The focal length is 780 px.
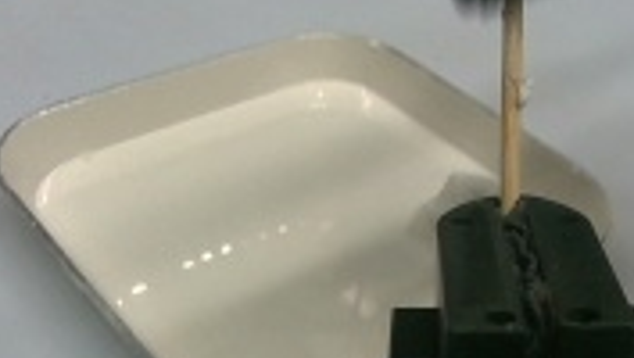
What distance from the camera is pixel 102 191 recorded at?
0.858ft

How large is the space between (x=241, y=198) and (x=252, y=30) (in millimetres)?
119

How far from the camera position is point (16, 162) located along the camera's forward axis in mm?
252

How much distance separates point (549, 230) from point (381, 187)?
17.5cm

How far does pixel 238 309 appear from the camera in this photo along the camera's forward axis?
8.75 inches

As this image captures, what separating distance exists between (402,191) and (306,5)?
0.14 meters

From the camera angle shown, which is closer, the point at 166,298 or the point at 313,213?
the point at 166,298

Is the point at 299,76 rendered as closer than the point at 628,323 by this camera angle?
No

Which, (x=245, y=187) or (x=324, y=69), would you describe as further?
(x=324, y=69)

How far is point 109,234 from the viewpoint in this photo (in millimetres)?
246

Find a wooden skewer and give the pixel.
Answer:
(506,105)

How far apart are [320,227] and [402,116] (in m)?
0.07

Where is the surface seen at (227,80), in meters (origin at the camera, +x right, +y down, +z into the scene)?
(-0.032, -0.036, 0.299)

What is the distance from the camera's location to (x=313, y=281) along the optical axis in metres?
0.23

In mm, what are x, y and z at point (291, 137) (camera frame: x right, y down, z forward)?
(-8, -15, 289)

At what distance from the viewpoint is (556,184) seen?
25.6cm

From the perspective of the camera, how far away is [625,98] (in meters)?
0.33

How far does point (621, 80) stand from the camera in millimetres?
339
